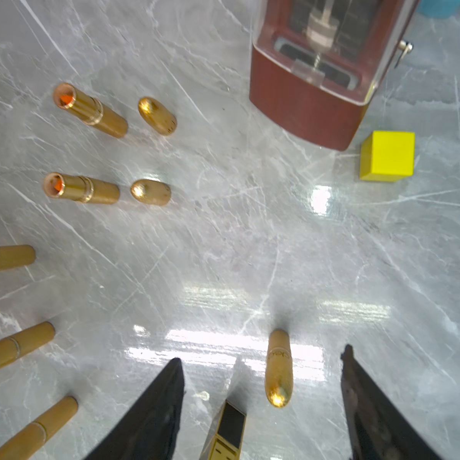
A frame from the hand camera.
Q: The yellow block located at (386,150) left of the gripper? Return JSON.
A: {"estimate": false}
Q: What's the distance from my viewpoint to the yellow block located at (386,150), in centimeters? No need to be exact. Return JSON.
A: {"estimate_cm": 19}
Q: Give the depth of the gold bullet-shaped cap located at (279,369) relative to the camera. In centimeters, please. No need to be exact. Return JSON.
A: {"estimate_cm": 17}
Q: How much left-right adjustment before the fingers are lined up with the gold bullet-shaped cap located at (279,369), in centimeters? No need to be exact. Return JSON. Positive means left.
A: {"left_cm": -1}
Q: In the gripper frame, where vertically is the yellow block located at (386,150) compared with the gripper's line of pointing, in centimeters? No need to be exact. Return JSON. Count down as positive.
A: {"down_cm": -5}
